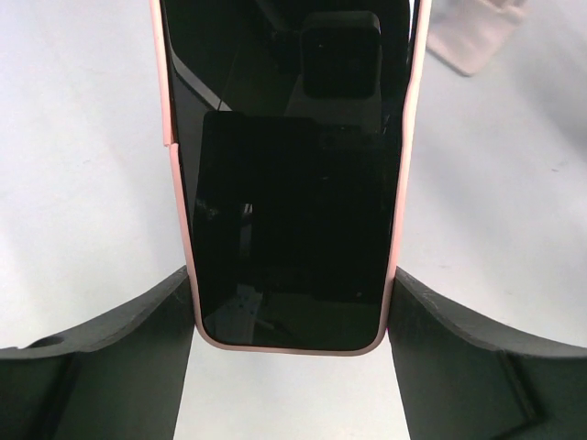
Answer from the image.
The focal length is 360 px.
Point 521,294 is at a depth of 333 mm.
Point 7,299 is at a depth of 338 mm.
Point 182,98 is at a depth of 111 mm.
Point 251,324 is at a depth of 138 mm.
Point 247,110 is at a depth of 111 mm.
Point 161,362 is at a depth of 102 mm.
